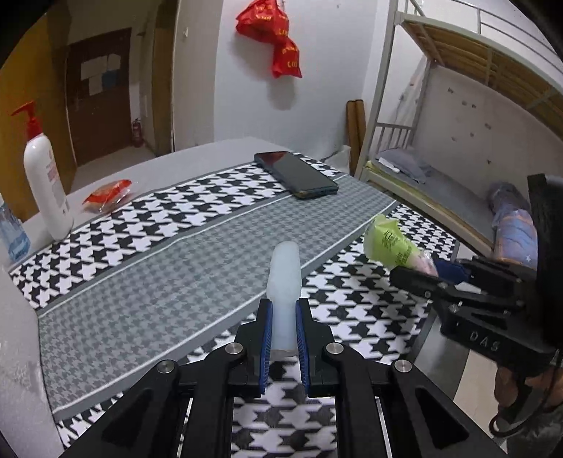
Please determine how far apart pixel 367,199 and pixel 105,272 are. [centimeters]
36.9 cm
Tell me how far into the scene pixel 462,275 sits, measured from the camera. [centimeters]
13.8 cm
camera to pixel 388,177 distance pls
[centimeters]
122.9 cm
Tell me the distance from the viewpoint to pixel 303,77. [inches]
54.4 in
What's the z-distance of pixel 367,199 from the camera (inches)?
13.4 in
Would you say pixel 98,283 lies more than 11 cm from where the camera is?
yes
